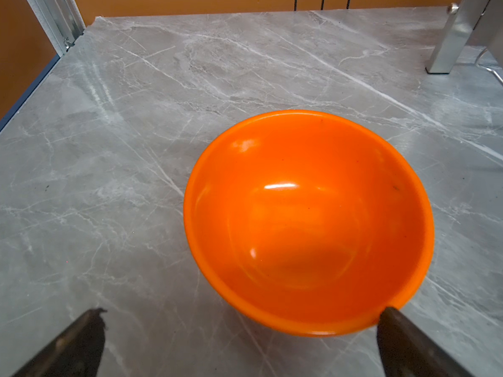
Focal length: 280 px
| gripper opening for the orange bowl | 106 millimetres |
